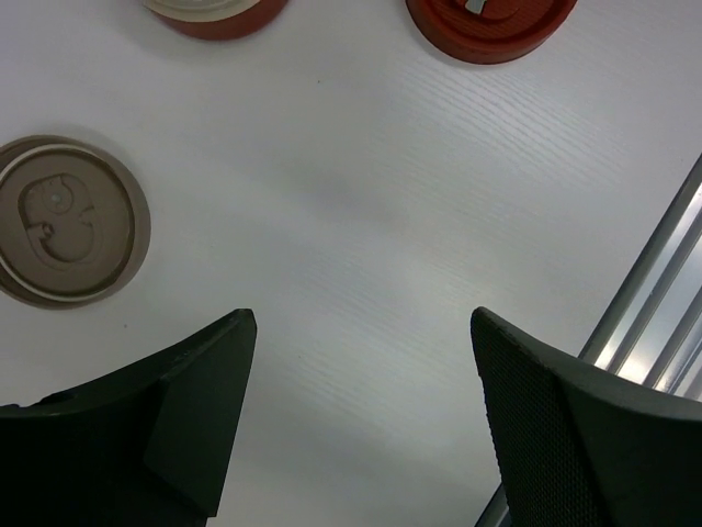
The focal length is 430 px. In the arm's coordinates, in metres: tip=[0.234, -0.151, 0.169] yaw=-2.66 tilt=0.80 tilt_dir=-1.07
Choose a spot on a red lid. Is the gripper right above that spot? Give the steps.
Red lid: at (478, 32)
Spot straight below the gripper: (366, 276)
Error right in the picture ≈ 0.072 m
Error up in the picture ≈ 0.160 m
Picture right, in the arm's axes = (cos(yaw), sin(yaw)) = (cos(-2.66), sin(-2.66)) = (-0.886, -0.463)
Picture up, in the arm's axes = (-sin(yaw), cos(yaw)) = (0.463, -0.886)
Move = error right · picture right + error up · picture up = 0.072 · (-0.886, -0.463) + 0.160 · (0.463, -0.886) = (0.010, -0.175) m
New position = tip + move = (0.234, -0.151) + (0.010, -0.175) = (0.244, -0.326) m
Distance to move = √(0.010² + (-0.175)²) = 0.175 m
Lined up (within 0.02 m)? 0.175 ≥ 0.02, so no
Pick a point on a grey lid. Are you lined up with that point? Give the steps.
Grey lid: at (74, 209)
Spot straight below the gripper: (366, 276)
Error right in the picture ≈ -0.203 m
Error up in the picture ≈ 0.048 m
Picture right, in the arm's axes = (cos(yaw), sin(yaw)) = (cos(-2.66), sin(-2.66)) = (-0.886, -0.463)
Picture up, in the arm's axes = (-sin(yaw), cos(yaw)) = (0.463, -0.886)
Move = error right · picture right + error up · picture up = -0.203 · (-0.886, -0.463) + 0.048 · (0.463, -0.886) = (0.202, 0.051) m
New position = tip + move = (0.234, -0.151) + (0.202, 0.051) = (0.436, -0.100) m
Distance to move = √(0.202² + 0.051²) = 0.208 m
Lined up (within 0.02 m)? 0.208 ≥ 0.02, so no
